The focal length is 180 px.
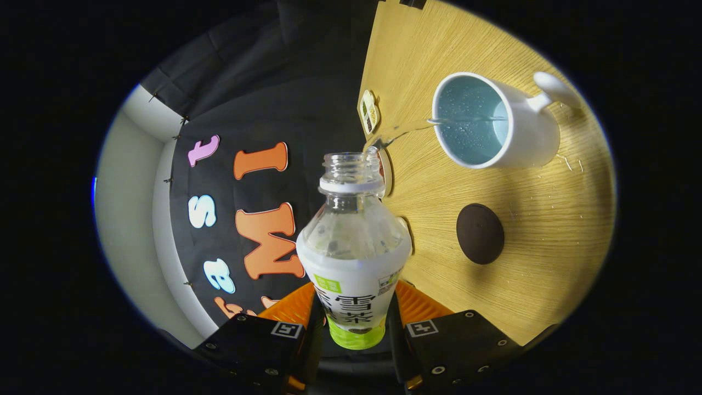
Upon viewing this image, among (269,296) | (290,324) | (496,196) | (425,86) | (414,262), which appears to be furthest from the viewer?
(269,296)

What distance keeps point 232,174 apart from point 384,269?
0.950 meters

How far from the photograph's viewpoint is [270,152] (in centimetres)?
76.9

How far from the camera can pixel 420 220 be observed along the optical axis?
1.384ft

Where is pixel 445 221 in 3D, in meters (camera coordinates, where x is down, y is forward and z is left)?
(0.040, 0.332, -0.182)

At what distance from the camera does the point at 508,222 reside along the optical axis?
0.611 ft

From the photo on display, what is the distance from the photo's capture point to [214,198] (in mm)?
731

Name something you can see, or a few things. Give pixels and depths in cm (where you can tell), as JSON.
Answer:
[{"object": "bottle", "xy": [353, 258], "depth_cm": 7.5}, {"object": "thin clear thread", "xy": [405, 129]}]

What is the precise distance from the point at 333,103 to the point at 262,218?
745mm

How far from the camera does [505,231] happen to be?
191 mm

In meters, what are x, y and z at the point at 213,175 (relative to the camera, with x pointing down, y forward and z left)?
(-0.183, 0.747, 0.781)

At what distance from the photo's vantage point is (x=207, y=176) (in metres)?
0.747

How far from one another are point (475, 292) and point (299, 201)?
714mm

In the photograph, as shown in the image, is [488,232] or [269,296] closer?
[488,232]

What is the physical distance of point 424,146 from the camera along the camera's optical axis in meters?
0.351

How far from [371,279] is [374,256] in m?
0.014

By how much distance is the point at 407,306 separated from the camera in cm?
9.3

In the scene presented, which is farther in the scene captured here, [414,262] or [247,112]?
[247,112]
